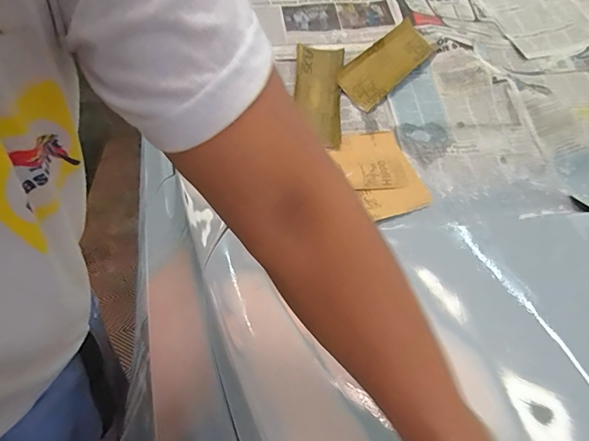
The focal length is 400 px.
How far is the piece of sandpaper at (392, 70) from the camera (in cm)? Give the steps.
Edge pixels: (347, 98), (421, 34)
Physical size ≈ 18.2 cm
Size in the image = sqrt((421 - 347)^2 + (98 - 34)^2) = 98 px
Depth = focal length * physical size / size in the image = 400 * 18.2 / 98 = 74.3 cm
